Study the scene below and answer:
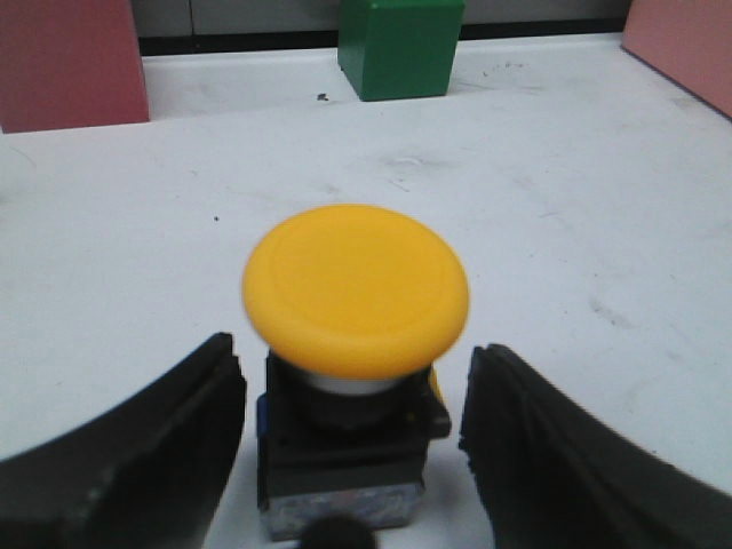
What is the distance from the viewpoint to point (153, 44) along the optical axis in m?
0.31

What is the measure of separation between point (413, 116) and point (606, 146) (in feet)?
0.32

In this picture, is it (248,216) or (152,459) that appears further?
(248,216)

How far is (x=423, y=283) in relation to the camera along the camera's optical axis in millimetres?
91

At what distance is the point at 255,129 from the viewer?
261mm

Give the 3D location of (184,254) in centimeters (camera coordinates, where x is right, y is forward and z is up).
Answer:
(-6.4, 19.6, -0.2)

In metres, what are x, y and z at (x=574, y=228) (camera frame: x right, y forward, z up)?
(0.084, 0.229, 0.008)

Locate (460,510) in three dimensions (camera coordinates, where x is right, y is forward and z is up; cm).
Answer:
(2.3, 14.0, -6.5)

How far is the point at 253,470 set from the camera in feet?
0.47

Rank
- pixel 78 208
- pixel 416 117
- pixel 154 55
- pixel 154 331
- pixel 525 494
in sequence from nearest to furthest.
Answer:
1. pixel 525 494
2. pixel 154 331
3. pixel 78 208
4. pixel 416 117
5. pixel 154 55

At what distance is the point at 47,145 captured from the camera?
236mm

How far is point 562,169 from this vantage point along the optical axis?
0.854ft

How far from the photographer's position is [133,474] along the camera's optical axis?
2.82 inches

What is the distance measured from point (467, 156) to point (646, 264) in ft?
0.30

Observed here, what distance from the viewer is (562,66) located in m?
0.35

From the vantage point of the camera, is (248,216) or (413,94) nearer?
(248,216)

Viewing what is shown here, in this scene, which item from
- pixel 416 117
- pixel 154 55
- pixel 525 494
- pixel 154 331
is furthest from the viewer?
pixel 154 55

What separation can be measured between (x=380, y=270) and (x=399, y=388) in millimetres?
22

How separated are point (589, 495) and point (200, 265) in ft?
0.49

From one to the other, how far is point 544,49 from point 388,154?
0.564ft

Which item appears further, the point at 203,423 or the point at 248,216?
the point at 248,216

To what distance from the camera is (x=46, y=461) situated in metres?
0.07

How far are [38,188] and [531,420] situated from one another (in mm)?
203
